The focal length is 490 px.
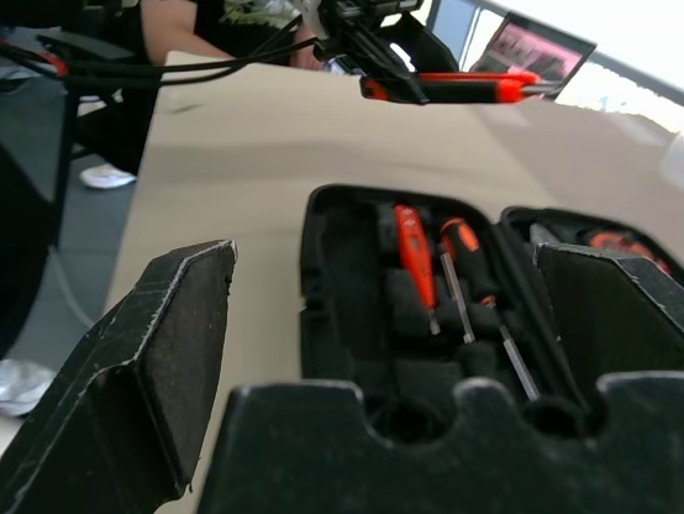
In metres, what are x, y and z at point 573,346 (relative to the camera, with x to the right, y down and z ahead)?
(0.042, 0.016, 0.087)

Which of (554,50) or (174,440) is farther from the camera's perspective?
(554,50)

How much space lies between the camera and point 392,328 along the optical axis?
272 mm

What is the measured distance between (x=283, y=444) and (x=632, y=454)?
0.033m

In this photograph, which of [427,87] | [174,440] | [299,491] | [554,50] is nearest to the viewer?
[299,491]

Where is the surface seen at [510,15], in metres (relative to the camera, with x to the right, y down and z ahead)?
(0.386, -0.554, 1.080)

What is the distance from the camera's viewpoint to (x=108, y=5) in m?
0.329

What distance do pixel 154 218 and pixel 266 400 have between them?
0.323m

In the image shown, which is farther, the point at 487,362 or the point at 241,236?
the point at 241,236

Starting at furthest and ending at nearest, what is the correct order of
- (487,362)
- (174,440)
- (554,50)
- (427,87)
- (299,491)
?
(554,50)
(427,87)
(487,362)
(174,440)
(299,491)

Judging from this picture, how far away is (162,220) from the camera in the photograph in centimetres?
34.5

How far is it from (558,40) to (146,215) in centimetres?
94.2

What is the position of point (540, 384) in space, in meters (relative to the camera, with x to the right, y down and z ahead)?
(0.106, 0.068, 0.258)

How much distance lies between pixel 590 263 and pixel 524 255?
26.1 centimetres

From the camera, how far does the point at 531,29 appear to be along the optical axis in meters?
1.020

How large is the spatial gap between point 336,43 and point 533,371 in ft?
0.818

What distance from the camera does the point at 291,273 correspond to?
0.326m

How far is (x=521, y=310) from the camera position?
0.290 m

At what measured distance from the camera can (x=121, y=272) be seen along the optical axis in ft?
0.981

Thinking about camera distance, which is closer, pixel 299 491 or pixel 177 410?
pixel 299 491

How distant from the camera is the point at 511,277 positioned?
30.9 cm

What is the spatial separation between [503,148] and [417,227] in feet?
0.970

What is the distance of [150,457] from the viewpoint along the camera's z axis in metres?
0.064
